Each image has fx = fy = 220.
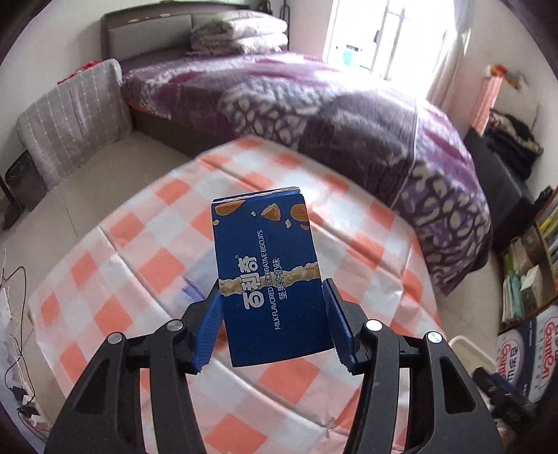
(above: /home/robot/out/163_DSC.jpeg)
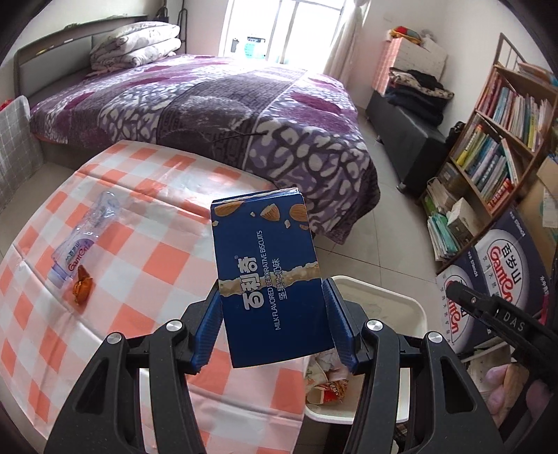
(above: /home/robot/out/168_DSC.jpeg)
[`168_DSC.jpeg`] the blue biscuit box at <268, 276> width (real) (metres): 0.055
